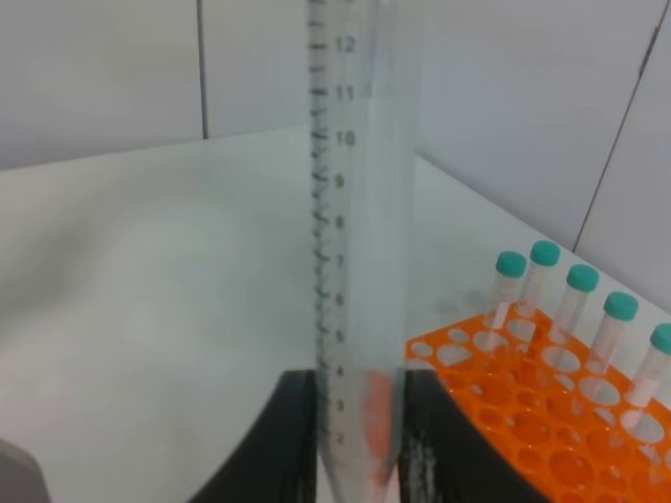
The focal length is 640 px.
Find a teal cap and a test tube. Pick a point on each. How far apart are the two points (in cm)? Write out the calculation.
Teal cap: at (621, 304), depth ~ 45.2 cm
Test tube: at (583, 277), depth ~ 47.6 cm
Difference in the image plane ~ 2.5 cm
Depth difference = 47.6 - 45.2 = 2.4 cm
Total distance = sqrt(difference in the image plane**2 + depth difference**2) = sqrt(2.5**2 + 2.4**2) = 3.5 cm
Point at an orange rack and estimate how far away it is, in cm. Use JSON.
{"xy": [529, 411], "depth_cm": 45.4}
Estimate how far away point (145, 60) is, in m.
0.79
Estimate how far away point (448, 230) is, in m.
0.76
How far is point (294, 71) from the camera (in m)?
0.91
